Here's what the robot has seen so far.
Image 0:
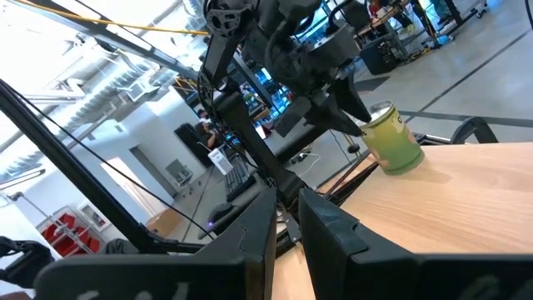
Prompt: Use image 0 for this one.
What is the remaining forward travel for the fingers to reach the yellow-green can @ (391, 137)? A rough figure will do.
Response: About 0.29 m

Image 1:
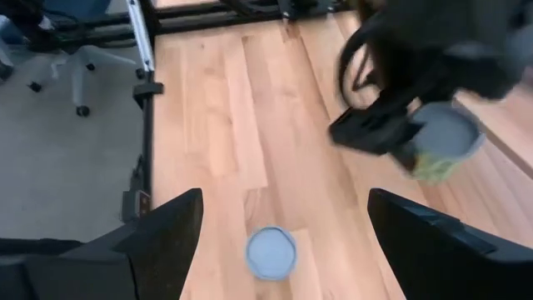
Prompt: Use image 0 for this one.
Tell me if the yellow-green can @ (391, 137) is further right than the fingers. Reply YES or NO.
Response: YES

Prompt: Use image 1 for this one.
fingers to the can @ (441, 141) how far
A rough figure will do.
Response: About 0.21 m

